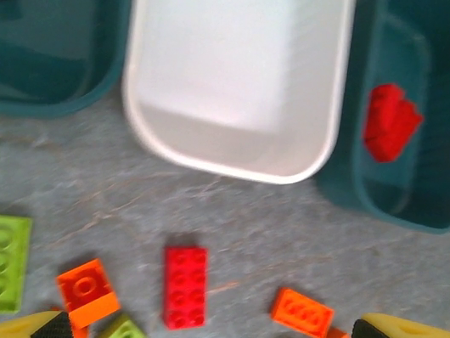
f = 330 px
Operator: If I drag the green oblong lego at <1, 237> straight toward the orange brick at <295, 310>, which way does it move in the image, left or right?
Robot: right
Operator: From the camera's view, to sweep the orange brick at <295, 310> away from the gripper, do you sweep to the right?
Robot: yes
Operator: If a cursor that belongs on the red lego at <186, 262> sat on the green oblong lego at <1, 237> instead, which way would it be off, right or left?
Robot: left
